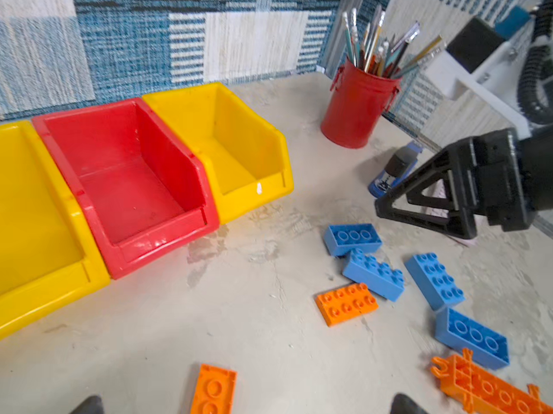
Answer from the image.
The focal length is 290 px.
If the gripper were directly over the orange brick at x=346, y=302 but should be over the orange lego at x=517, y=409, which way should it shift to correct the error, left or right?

right

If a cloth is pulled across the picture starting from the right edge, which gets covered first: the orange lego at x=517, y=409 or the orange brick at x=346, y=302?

the orange lego

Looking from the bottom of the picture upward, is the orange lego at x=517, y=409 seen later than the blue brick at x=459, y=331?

no

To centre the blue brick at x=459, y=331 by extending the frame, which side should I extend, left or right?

right

